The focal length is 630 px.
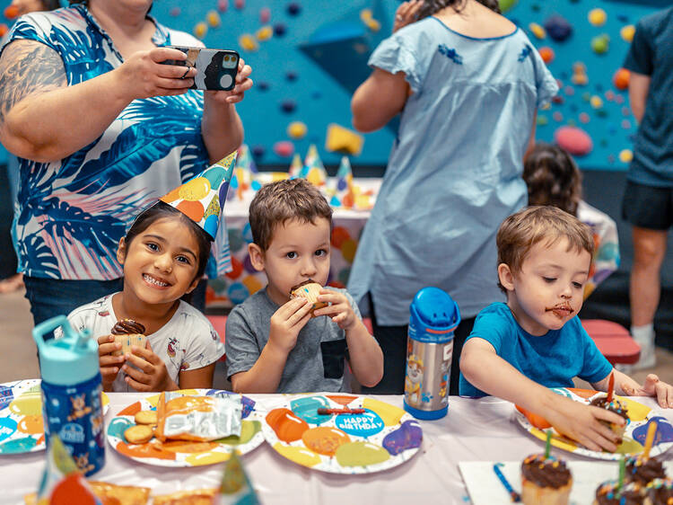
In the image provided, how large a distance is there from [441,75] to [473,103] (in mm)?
138

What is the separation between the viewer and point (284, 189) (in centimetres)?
152

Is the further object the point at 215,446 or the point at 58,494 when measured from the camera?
the point at 215,446

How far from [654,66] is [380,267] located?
1884 mm

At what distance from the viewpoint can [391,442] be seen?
1101 mm

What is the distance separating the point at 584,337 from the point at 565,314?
202 mm

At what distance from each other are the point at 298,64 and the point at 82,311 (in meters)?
5.51

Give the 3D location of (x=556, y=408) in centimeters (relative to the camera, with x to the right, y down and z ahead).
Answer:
(40, 28, 114)

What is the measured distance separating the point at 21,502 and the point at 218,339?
0.72 metres

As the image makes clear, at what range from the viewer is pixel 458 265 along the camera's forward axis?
207 centimetres

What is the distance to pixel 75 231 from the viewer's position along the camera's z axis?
1.59 metres

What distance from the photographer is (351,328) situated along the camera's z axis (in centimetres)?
142

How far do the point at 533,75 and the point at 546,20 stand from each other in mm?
5218

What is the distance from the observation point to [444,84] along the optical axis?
6.40 ft

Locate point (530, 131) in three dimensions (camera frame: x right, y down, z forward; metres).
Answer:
(0.66, -0.41, 2.15)

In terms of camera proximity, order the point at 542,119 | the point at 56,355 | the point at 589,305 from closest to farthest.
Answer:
the point at 56,355 < the point at 589,305 < the point at 542,119

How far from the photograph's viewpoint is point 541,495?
3.02 feet

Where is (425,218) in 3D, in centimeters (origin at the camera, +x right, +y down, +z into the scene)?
(29, -11, 204)

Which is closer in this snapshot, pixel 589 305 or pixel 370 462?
pixel 370 462

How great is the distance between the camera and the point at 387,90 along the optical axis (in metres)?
1.96

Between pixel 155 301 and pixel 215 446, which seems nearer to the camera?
pixel 215 446

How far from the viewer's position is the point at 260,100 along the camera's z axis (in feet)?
21.9

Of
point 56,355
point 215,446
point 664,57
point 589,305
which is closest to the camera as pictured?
point 56,355
